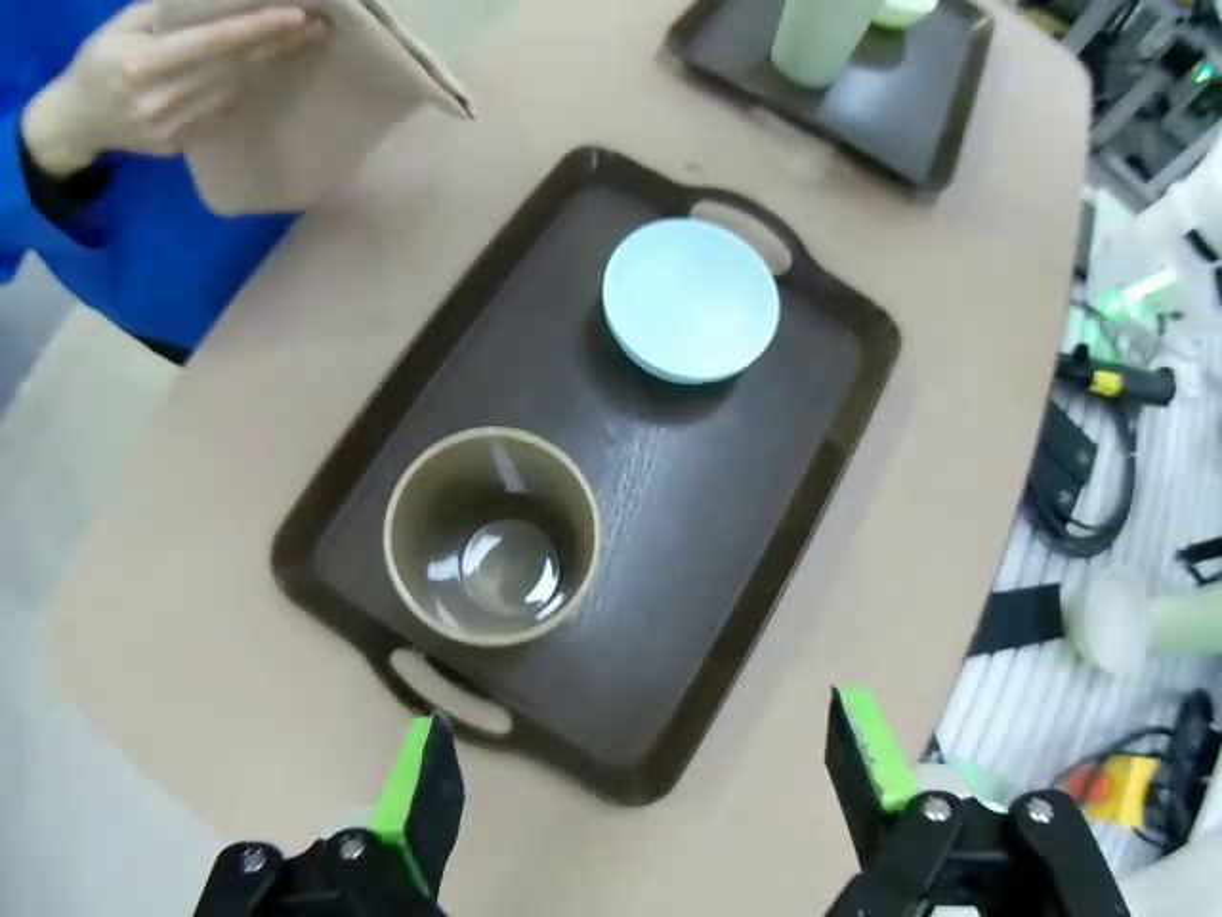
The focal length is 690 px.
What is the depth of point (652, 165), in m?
0.52
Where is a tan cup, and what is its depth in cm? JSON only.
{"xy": [493, 530], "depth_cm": 42.6}
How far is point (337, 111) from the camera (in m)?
0.34
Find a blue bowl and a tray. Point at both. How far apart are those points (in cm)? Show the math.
Blue bowl: pixel (690, 291), depth ≈ 43.1 cm
Tray: pixel (711, 478), depth ≈ 45.6 cm
Difference in the image plane ≈ 12.1 cm
Depth difference = 45.6 - 43.1 = 2.5 cm
Distance = √(difference in the image plane² + depth difference²) = √(12.1² + 2.5²) = 12.4 cm
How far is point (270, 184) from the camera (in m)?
0.37
